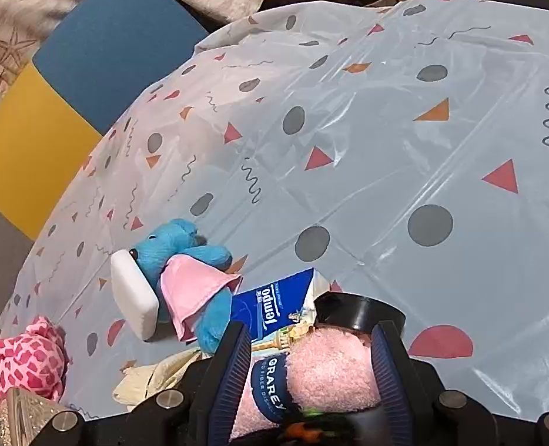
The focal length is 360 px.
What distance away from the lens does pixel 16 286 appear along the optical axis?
0.713 meters

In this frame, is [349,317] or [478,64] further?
[478,64]

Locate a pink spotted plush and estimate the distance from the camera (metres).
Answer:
(18, 364), 0.341 metres

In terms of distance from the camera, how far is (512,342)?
0.475 feet

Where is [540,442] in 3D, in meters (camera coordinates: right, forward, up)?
(0.055, 0.050, -0.047)

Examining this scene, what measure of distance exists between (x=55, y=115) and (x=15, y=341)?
24.56 inches

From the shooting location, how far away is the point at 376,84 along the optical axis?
32.1cm

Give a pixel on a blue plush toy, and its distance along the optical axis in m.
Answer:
(177, 247), 0.309 m

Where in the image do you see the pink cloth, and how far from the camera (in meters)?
[330,376], 0.162 meters

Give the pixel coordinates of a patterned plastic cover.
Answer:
[494, 129]

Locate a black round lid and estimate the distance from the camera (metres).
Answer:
(353,311), 0.167 metres

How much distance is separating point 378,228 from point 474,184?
0.073 meters

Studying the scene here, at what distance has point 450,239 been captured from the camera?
20.1 centimetres

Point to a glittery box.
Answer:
(18, 423)

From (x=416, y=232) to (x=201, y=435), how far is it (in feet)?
0.621

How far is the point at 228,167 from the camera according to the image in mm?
390

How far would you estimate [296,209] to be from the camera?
0.979ft

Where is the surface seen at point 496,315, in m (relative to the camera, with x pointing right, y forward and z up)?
(0.115, 0.158, -0.048)

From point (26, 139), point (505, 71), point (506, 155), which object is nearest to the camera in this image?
point (506, 155)

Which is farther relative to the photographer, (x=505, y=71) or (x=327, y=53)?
(x=327, y=53)

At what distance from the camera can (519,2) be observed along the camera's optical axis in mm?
265

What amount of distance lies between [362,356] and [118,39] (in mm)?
889

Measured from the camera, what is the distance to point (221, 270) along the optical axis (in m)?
0.309
